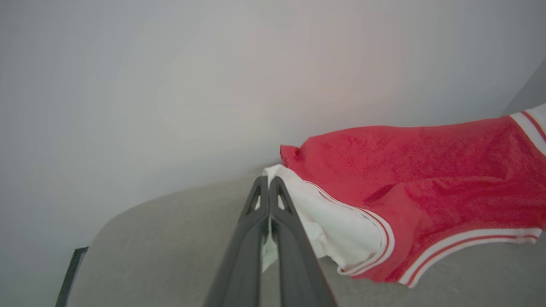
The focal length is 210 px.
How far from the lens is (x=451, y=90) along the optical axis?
43.1cm

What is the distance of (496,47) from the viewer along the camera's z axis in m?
0.37

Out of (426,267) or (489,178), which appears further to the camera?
(489,178)

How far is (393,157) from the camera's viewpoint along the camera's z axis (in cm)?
29.8

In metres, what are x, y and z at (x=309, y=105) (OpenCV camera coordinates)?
(0.075, -0.082, 0.408)

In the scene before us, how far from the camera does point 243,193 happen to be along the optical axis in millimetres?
313

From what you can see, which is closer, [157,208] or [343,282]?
[343,282]

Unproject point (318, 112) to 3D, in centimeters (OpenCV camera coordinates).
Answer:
(9.5, -7.2, 42.3)

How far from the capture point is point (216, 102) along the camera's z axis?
1.234ft

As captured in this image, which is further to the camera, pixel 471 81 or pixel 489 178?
pixel 471 81

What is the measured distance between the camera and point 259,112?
0.41m

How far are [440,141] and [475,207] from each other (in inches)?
3.88

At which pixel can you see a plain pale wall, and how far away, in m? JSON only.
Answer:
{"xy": [213, 85], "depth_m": 0.353}

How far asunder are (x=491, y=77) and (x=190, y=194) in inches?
25.51

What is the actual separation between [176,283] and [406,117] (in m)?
0.53

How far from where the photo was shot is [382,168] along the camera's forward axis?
0.959 ft

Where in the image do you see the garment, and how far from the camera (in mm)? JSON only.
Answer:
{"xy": [426, 170], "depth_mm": 290}

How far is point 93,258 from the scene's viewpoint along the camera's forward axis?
0.28 metres

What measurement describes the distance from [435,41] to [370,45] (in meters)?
0.12
